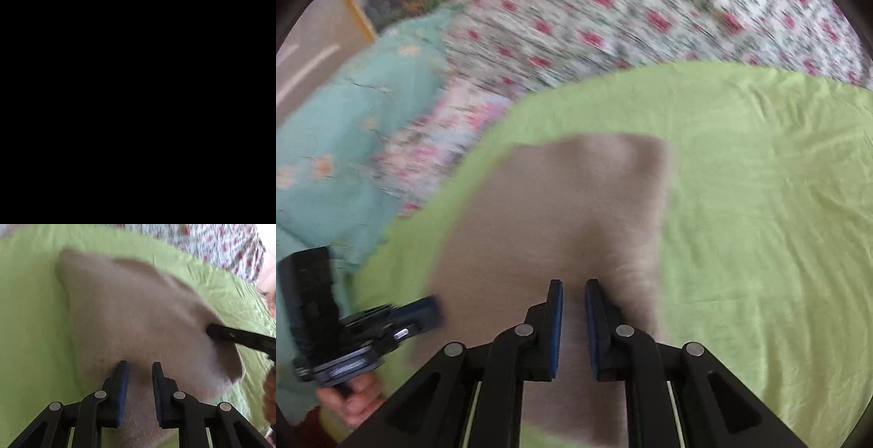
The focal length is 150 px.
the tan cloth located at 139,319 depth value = 15.9 centimetres
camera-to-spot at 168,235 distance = 50.2 centimetres
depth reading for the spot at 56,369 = 14.8 centimetres
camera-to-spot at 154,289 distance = 21.2 centimetres
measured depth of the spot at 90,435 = 5.0 centimetres
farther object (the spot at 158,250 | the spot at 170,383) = The spot at 158,250
